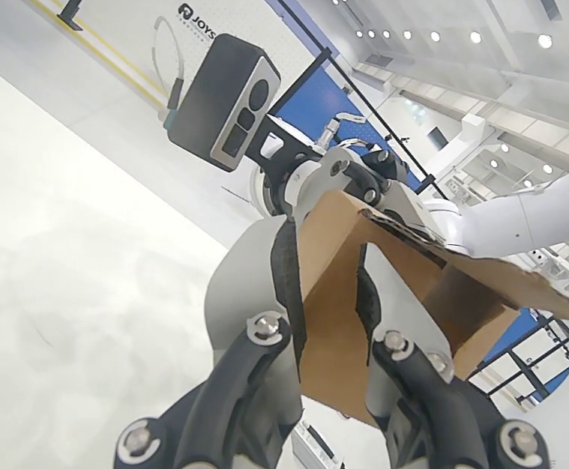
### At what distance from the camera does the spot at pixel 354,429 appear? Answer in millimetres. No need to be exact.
about 1622 mm

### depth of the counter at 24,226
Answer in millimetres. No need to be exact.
about 387 mm

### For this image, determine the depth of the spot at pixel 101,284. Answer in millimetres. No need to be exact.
about 405 mm

